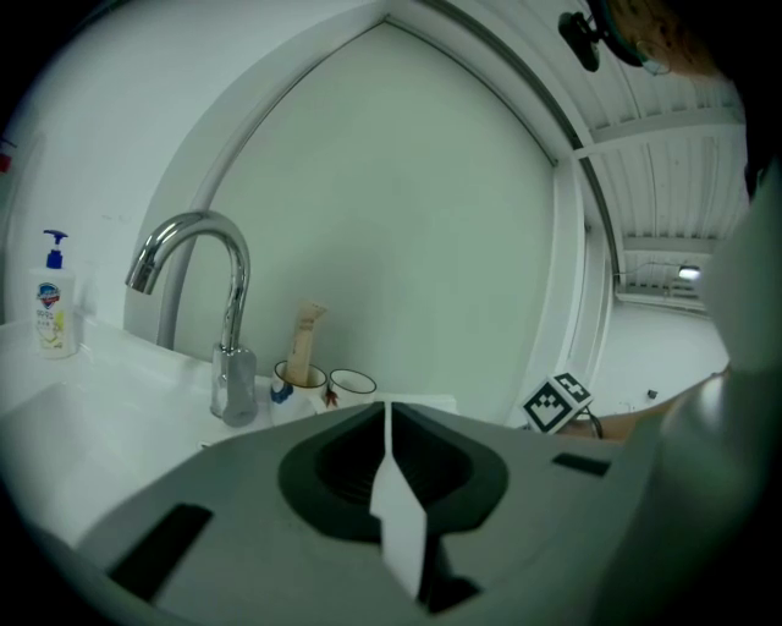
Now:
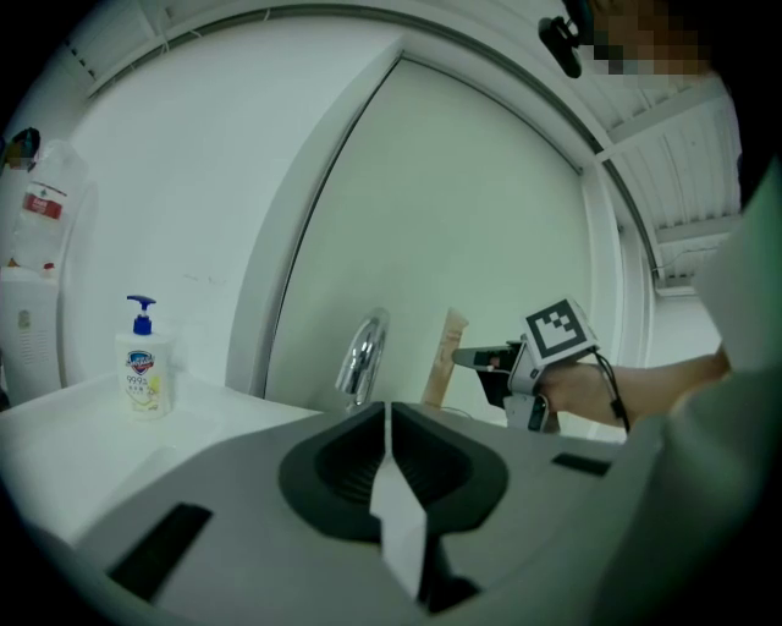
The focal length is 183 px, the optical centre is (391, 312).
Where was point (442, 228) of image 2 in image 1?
[379, 179]
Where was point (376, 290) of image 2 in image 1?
[291, 238]
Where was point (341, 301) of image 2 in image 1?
[251, 248]
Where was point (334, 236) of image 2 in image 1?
[253, 179]
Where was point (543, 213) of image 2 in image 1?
[503, 187]
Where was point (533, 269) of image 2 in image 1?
[483, 240]
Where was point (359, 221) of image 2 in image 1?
[284, 165]
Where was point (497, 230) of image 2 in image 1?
[446, 192]
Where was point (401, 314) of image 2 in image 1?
[317, 267]
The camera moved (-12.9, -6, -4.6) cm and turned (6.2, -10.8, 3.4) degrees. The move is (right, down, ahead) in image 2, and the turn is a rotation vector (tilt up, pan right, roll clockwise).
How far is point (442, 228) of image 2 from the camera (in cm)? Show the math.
Match in image 1: (379, 179)
Lens distortion: too large to triangulate
Estimated depth ≈ 54.7 cm
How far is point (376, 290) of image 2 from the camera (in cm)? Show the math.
Match in image 1: (291, 238)
Lens distortion: too large to triangulate
Estimated depth ≈ 49.5 cm
